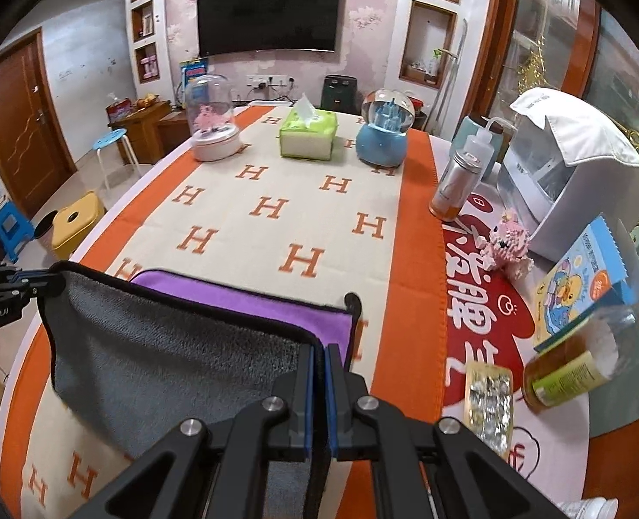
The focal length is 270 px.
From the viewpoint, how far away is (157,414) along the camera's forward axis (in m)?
0.14

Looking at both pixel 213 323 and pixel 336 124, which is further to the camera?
pixel 336 124

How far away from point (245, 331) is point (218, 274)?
16.7cm

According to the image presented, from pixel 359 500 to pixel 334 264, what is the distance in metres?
0.26

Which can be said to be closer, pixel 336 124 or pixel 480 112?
pixel 336 124

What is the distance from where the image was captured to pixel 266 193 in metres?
0.41

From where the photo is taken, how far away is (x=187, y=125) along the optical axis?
171.1cm

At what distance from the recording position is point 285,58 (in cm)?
154.1

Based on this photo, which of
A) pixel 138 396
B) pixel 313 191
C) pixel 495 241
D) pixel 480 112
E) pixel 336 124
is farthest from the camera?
pixel 480 112

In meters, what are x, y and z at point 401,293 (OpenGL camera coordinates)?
(0.096, -0.039, -0.300)

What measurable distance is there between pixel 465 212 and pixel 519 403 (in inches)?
13.03

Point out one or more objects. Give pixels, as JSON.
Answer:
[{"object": "honey-coloured bottle", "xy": [563, 378]}]

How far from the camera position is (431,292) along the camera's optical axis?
0.30 m

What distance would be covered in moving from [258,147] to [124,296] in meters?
0.43

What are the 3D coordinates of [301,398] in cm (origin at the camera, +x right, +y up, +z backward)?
(-0.6, -4.6, -7.9)

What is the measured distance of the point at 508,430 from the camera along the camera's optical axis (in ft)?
0.61

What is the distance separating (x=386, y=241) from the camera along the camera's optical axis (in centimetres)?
35.3

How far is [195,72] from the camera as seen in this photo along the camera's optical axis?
1.64 metres
